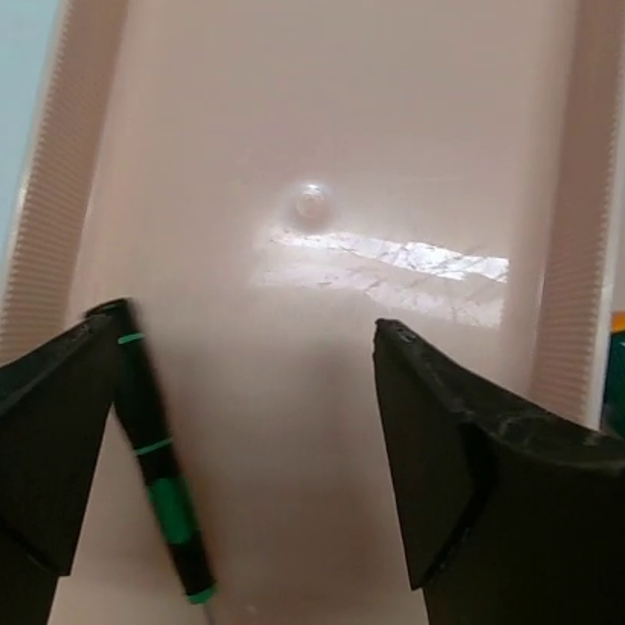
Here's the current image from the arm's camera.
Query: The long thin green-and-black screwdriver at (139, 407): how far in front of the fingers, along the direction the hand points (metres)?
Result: 0.006
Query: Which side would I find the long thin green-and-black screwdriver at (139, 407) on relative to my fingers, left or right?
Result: left
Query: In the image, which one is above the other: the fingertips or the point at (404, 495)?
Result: the fingertips
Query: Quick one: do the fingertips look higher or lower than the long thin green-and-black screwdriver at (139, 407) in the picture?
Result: higher
